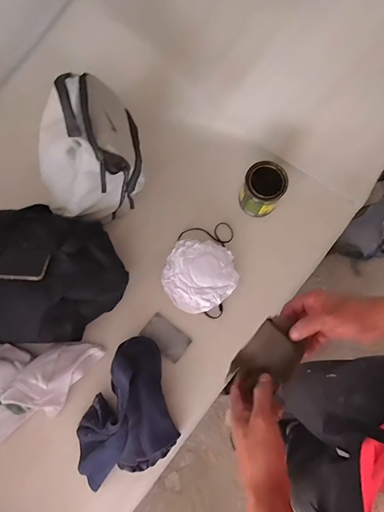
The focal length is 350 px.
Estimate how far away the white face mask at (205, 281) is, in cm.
90.0
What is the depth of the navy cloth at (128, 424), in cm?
76.9
